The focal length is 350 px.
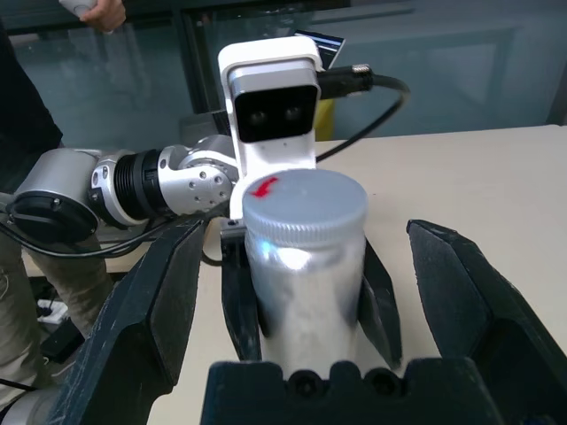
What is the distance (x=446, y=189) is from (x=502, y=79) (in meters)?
0.814

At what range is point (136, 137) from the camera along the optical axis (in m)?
1.152

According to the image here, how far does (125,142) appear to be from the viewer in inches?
45.62

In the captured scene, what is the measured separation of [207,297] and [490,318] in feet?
1.030

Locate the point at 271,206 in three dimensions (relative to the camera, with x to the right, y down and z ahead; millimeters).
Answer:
(-2, -3, 128)

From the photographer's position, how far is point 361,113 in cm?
107.6

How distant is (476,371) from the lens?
0.058 m

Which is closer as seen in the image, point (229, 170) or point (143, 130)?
point (229, 170)

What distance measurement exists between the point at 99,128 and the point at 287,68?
3.736 ft

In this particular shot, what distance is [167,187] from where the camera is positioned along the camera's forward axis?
0.288 metres

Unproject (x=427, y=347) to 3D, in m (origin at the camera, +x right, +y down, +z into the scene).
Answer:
(0.126, 0.111, 0.286)

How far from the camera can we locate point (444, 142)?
2.115ft

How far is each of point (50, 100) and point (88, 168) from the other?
0.970 meters

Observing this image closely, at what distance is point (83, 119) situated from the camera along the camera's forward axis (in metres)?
1.109

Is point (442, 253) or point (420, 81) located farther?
point (420, 81)

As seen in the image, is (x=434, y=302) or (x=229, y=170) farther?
(x=229, y=170)

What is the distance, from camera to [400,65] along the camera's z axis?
1.013m
